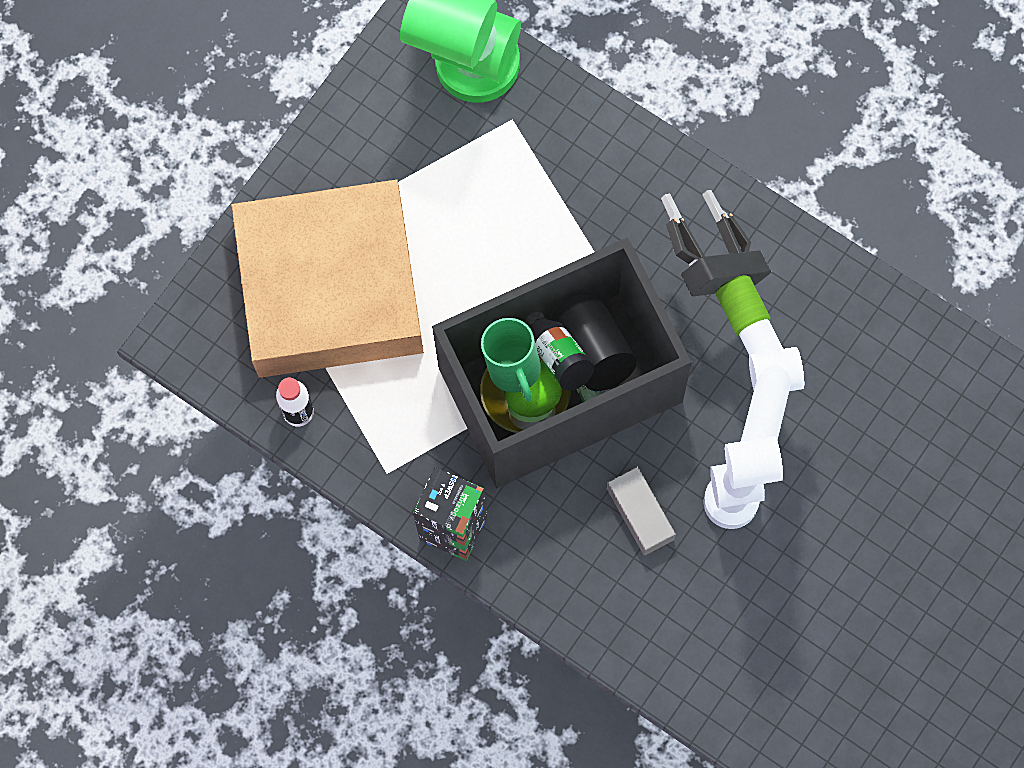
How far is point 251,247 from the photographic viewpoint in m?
3.528

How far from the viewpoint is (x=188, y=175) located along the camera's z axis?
459.9 cm

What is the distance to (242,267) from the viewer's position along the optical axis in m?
3.520

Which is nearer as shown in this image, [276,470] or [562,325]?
[562,325]

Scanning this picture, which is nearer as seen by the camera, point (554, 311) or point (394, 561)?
point (554, 311)

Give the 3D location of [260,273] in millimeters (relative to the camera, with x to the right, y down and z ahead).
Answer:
(-363, -159, 3518)

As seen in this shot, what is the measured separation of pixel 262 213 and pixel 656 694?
0.894m

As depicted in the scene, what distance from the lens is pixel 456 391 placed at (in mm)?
3448

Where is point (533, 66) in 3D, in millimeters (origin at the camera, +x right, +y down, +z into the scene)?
(33, -481, 3695)

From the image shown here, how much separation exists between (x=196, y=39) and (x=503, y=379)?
5.187 ft

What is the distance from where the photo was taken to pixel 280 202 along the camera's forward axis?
11.631 ft

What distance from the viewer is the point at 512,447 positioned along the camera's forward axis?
131.14 inches

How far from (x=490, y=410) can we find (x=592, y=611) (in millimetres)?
324

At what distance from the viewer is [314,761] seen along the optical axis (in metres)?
4.312

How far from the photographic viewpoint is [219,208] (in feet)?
15.030

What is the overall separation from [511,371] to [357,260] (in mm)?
335

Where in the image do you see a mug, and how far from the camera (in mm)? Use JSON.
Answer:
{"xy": [597, 339], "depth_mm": 3407}

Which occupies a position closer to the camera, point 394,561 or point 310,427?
point 310,427
